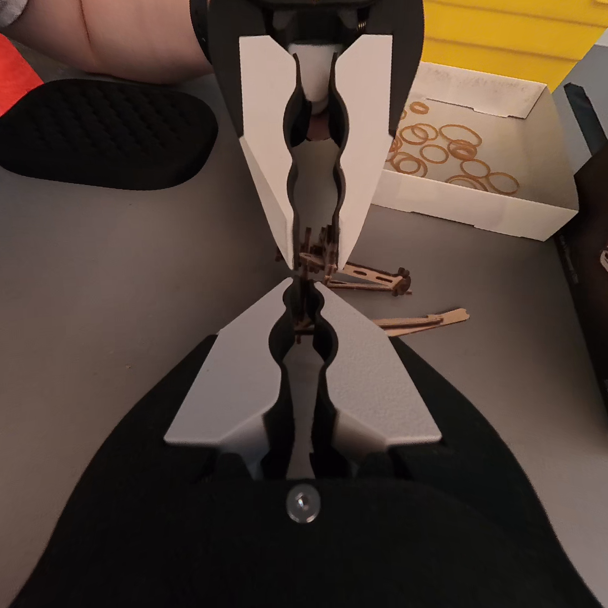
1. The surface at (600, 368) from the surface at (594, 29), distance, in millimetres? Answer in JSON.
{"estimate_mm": 302}
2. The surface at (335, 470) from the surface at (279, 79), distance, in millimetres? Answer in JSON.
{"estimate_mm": 192}
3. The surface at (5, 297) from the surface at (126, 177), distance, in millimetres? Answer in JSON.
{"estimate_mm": 121}
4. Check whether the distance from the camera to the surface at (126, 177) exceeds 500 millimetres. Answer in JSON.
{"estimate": false}
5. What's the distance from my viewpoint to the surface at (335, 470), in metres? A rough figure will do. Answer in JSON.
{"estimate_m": 0.15}
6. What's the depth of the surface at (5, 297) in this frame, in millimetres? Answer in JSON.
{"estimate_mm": 193}
